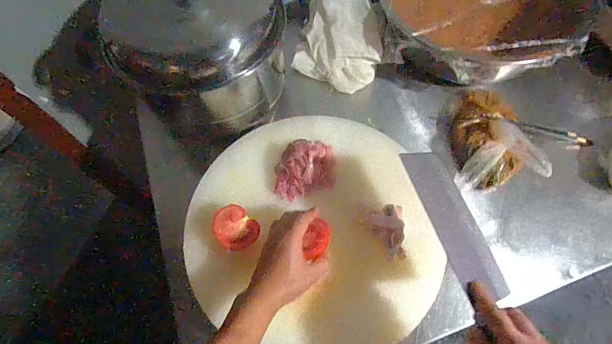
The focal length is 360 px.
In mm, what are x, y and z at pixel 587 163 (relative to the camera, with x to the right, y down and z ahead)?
(526, -16, 669)

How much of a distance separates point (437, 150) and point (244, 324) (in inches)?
19.79

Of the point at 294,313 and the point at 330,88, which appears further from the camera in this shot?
the point at 330,88

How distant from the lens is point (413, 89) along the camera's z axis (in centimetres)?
78.9

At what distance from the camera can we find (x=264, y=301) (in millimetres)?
430

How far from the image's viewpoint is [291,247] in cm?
47.3

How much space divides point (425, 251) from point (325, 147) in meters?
0.230

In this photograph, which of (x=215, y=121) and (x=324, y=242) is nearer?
(x=324, y=242)

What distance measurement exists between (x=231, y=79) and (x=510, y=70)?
0.529 meters

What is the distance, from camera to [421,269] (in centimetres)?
54.1

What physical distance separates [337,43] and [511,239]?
1.637 ft

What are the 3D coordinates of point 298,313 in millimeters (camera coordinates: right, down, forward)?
(-11, 212, 537)

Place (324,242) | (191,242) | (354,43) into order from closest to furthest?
(324,242), (191,242), (354,43)

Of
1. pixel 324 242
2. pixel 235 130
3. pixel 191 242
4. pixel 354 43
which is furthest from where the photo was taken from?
pixel 354 43

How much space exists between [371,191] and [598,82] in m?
0.579

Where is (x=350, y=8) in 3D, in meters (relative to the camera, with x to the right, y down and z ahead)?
(0.092, -0.337, 0.738)

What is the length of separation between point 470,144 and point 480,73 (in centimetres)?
16.3

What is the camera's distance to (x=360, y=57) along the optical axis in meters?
0.737

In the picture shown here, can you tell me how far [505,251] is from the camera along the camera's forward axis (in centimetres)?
60.4

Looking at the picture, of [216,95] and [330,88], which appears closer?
[216,95]

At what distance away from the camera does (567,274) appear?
1.913 ft

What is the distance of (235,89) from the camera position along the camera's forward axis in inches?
24.71

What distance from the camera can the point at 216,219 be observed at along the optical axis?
546 millimetres
